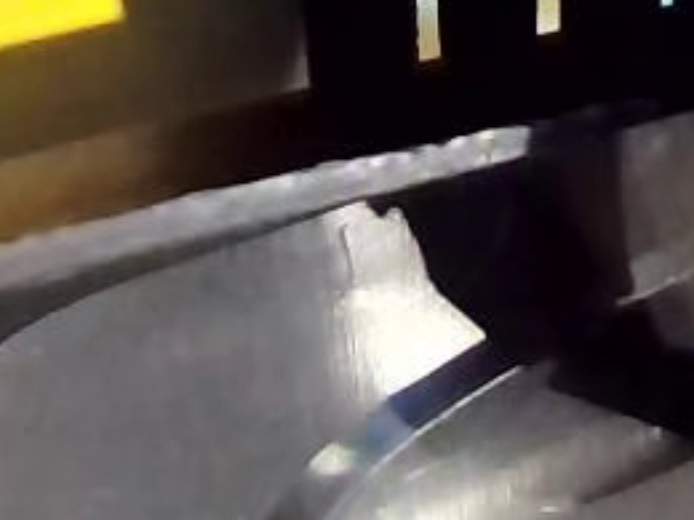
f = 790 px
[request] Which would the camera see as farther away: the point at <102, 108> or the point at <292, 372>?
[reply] I'd go with the point at <292, 372>.
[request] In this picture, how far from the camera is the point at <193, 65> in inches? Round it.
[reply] Maybe 3 inches.
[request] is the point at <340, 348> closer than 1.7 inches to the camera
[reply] No.
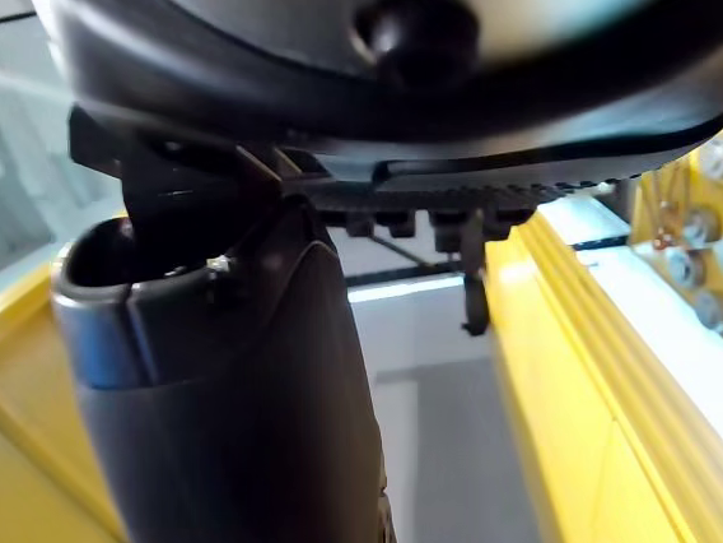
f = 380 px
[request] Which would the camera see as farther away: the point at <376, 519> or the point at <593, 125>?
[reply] I'd go with the point at <376, 519>.
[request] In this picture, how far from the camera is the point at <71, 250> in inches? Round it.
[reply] Maybe 3 inches.
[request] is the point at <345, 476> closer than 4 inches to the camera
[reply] Yes.
